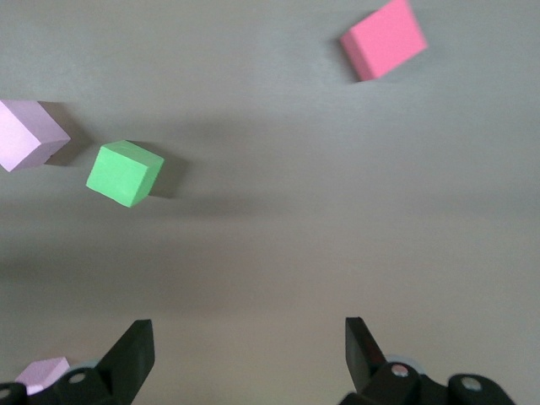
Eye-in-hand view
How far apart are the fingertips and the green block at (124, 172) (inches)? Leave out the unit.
11.9

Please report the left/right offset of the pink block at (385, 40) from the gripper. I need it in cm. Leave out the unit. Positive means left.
-13.2

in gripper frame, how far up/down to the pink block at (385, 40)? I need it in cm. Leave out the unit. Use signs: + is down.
-21.0

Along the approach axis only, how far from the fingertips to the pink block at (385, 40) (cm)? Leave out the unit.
20.2

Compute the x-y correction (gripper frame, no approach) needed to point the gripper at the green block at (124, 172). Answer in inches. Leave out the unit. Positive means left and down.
(6.5, -2.8)

